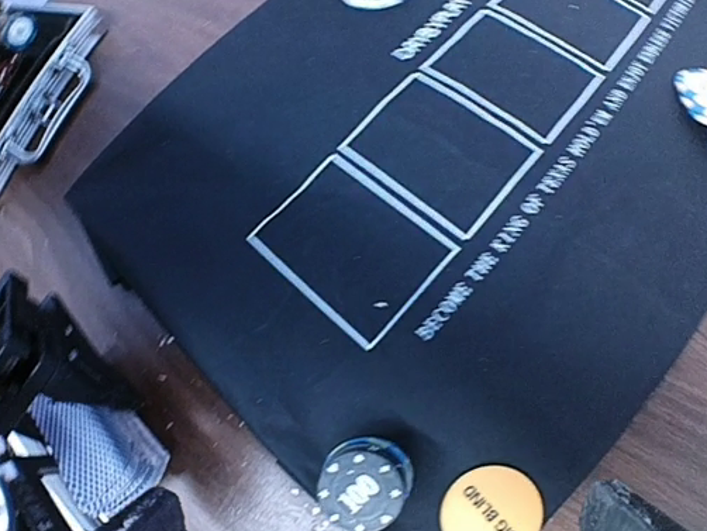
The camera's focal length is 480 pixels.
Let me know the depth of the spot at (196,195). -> 291 millimetres
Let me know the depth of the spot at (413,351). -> 238 millimetres
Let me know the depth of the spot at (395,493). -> 189 millimetres
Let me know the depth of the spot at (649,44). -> 261 millimetres
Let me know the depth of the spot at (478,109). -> 272 millimetres
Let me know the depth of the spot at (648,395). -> 203 millimetres
